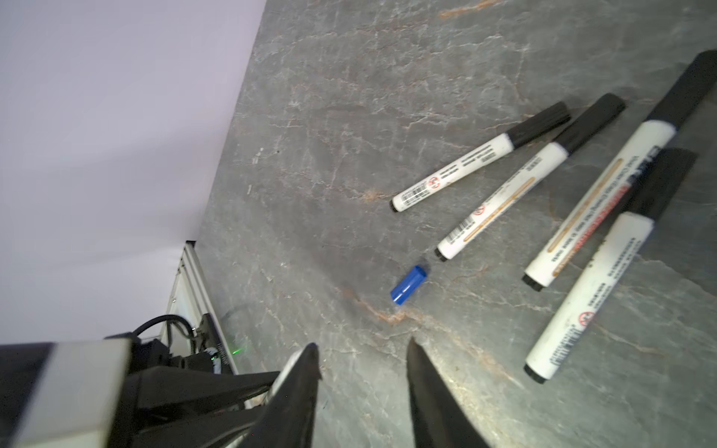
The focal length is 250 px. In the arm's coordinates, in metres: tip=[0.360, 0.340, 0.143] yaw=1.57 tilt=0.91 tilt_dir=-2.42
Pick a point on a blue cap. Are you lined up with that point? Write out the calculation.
Blue cap: pixel (414, 279)
Spot straight below the gripper: (468, 309)
Error right in the picture ≈ -0.037 m
Error up in the picture ≈ 0.020 m
Picture right, in the arm's axes = (cos(yaw), sin(yaw)) = (cos(1.57), sin(1.57)) = (0.001, 1.000)
Picture up, in the arm's axes = (-sin(yaw), cos(yaw)) = (-1.000, 0.001)
Move = error right × picture right + error up × picture up = -0.037 × (0.001, 1.000) + 0.020 × (-1.000, 0.001) = (-0.020, -0.037) m
New position = tip + move = (0.360, 0.340) + (-0.020, -0.037) = (0.340, 0.303) m
Distance to move = √((-0.020)² + (-0.037)²) = 0.042 m
Lined up (within 0.02 m)? 0.042 ≥ 0.02, so no
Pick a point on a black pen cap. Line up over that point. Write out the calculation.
Black pen cap: pixel (608, 106)
Spot straight below the gripper: (468, 309)
Error right in the picture ≈ 0.090 m
Error up in the picture ≈ 0.115 m
Picture right, in the arm's axes = (cos(yaw), sin(yaw)) = (cos(1.57), sin(1.57)) = (0.001, 1.000)
Picture up, in the arm's axes = (-sin(yaw), cos(yaw)) = (-1.000, 0.001)
Move = error right × picture right + error up × picture up = 0.090 × (0.001, 1.000) + 0.115 × (-1.000, 0.001) = (-0.115, 0.090) m
New position = tip + move = (0.360, 0.340) + (-0.115, 0.090) = (0.245, 0.430) m
Distance to move = √((-0.115)² + 0.090²) = 0.146 m
Lined up before the move (within 0.02 m)? 0.146 ≥ 0.02, so no
